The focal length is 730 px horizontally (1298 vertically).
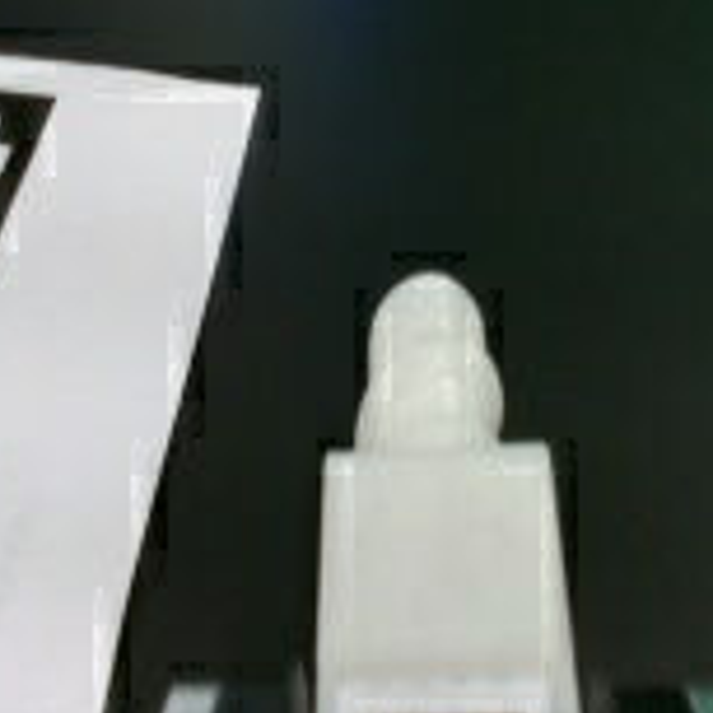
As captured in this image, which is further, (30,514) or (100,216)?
(100,216)

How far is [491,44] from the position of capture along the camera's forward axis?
19.2cm

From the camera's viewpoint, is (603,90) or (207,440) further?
(603,90)

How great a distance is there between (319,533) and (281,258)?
4.3 cm

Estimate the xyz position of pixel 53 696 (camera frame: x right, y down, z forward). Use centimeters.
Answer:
(-4.8, 3.0, 12.0)

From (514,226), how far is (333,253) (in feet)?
0.133

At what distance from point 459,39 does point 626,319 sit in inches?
2.68

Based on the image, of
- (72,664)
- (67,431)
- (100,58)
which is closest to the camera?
(72,664)

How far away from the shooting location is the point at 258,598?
125mm

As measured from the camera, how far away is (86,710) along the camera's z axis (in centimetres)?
11.8

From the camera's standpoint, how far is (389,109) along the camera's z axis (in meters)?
0.181

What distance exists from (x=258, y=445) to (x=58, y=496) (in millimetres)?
35

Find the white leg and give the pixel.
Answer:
[440, 612]

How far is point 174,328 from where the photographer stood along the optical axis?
0.152m

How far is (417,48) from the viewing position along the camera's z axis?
0.191 m

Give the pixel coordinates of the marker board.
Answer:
(58,356)

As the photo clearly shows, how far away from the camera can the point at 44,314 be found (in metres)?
0.156

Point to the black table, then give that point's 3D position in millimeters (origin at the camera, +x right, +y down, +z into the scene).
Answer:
(664, 123), at (74, -32, 175)

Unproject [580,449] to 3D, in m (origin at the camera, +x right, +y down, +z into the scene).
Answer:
(0.042, 0.010, 0.135)

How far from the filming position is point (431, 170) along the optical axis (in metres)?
0.171
